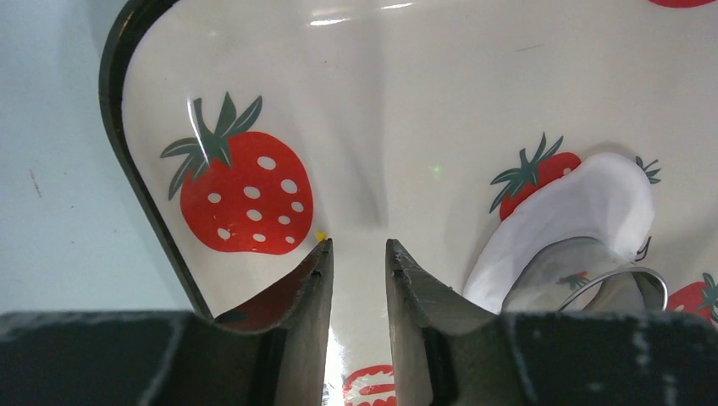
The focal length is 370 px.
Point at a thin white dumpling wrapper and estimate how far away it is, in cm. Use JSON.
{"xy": [594, 203], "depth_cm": 17.7}
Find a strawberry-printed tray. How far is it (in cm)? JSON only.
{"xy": [357, 122], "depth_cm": 13.4}
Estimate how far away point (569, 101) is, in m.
0.152
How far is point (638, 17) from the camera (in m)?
0.143
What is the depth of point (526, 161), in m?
0.160
